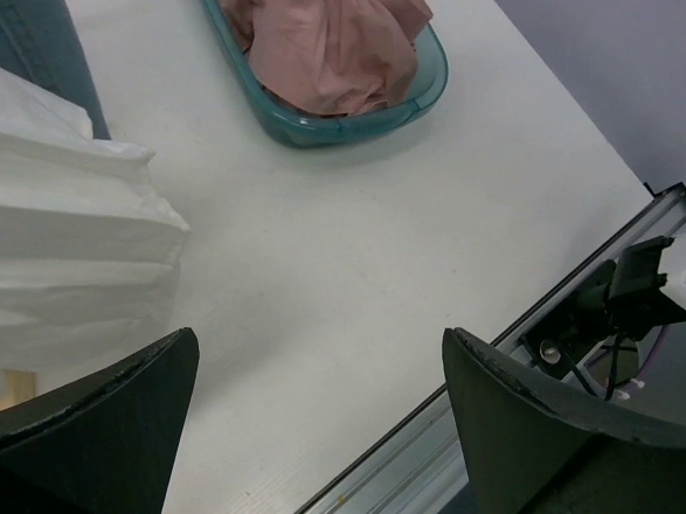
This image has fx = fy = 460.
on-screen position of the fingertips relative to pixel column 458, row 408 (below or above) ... above
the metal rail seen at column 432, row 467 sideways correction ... right 11 cm
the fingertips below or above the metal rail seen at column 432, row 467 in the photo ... above
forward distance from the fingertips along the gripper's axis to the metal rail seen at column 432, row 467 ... 8 cm
